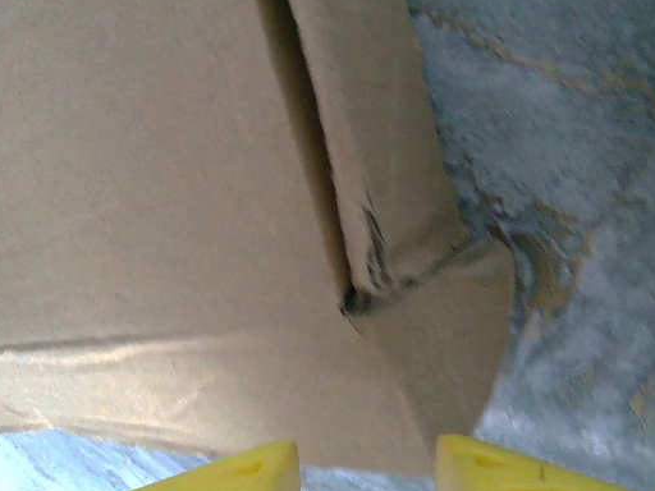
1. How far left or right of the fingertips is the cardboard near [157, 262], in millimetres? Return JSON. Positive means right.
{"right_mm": -54}
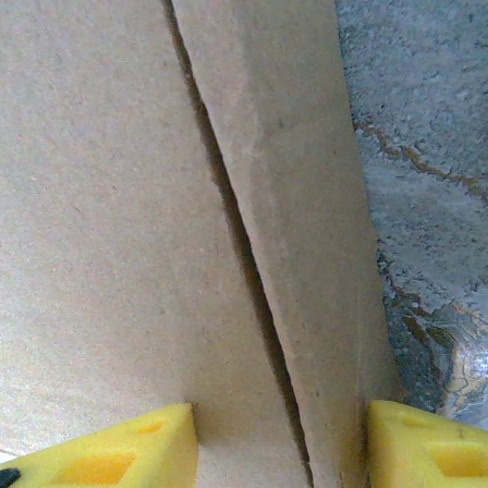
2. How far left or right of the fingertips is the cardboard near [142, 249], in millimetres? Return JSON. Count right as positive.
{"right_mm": -29}
